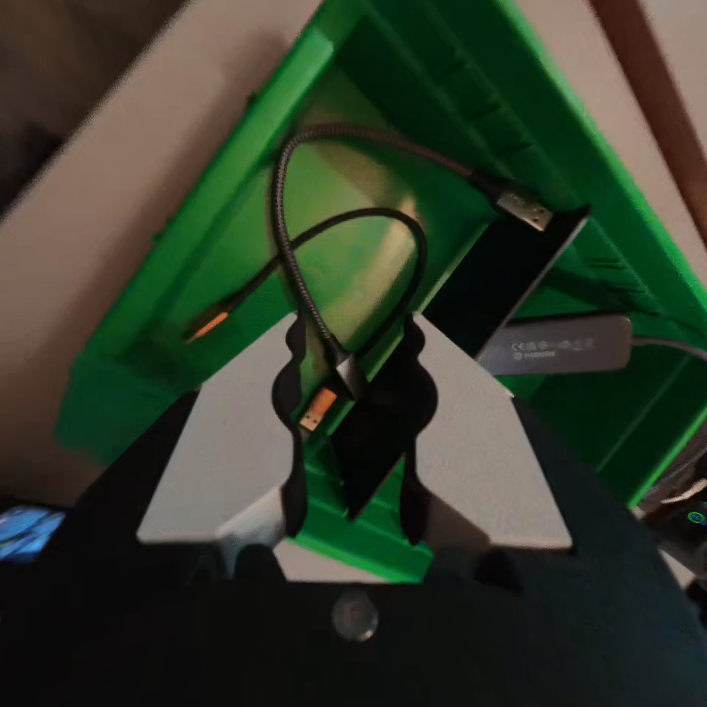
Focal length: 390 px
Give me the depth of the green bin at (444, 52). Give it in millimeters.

161

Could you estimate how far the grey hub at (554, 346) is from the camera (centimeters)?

24

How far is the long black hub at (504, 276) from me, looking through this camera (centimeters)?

21

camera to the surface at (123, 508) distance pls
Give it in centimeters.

7

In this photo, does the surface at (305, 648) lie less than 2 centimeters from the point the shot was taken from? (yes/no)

No.

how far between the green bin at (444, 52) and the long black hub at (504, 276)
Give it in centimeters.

11

